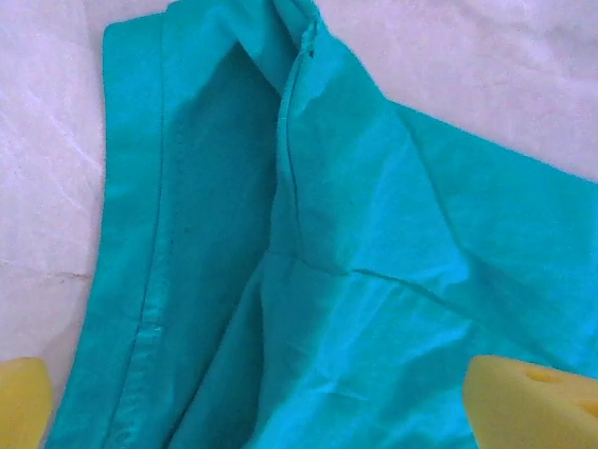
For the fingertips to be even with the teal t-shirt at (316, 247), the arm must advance 3 centimeters.
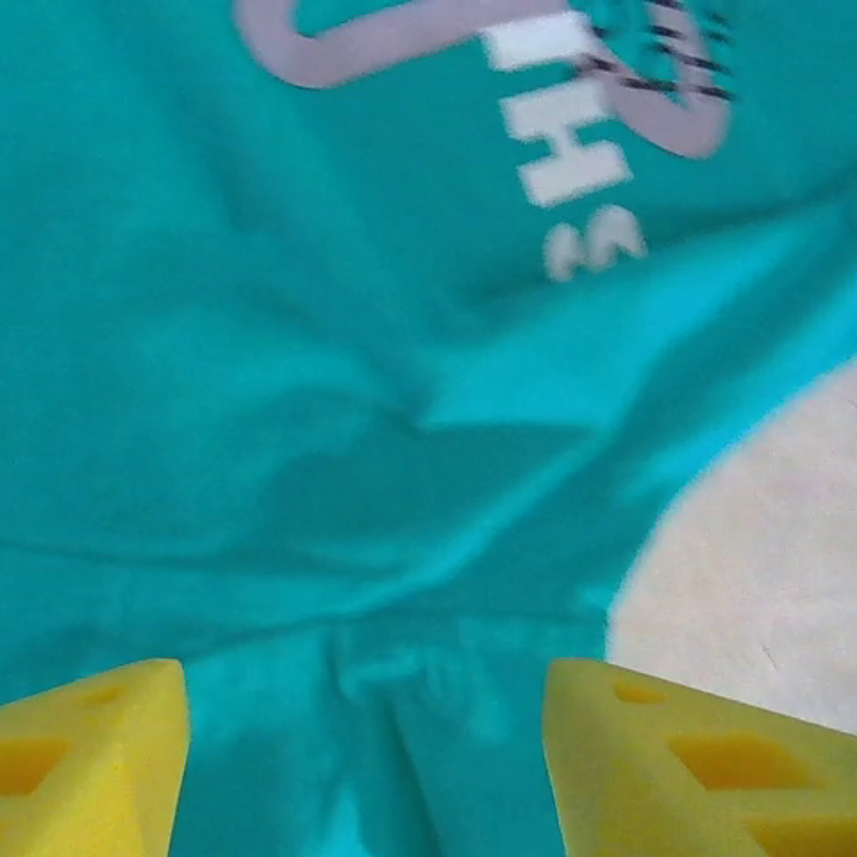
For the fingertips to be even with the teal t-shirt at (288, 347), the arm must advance 8 centimeters.
